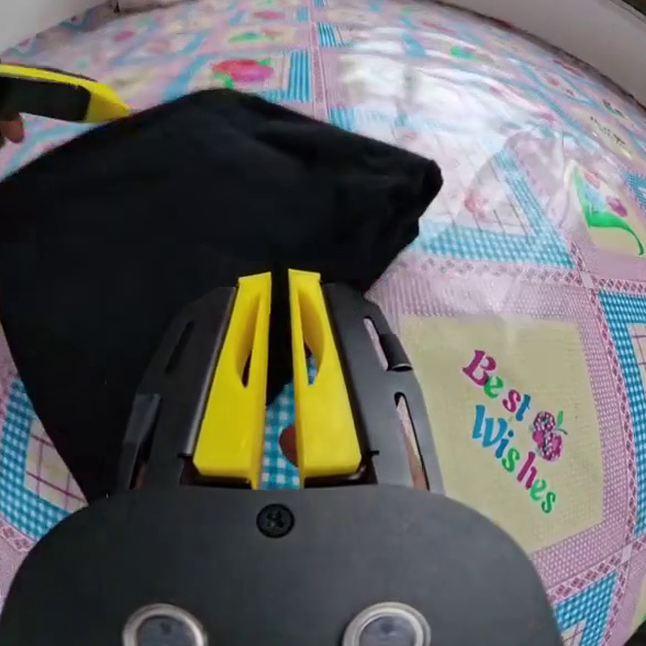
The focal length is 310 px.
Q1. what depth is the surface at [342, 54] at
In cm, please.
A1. About 49.8 centimetres from the camera.

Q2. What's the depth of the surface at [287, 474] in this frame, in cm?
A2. 19.2 centimetres or so.

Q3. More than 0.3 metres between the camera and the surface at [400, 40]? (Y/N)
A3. Y

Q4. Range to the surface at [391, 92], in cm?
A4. Around 42.4 centimetres.

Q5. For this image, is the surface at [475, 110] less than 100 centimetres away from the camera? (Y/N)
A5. Y

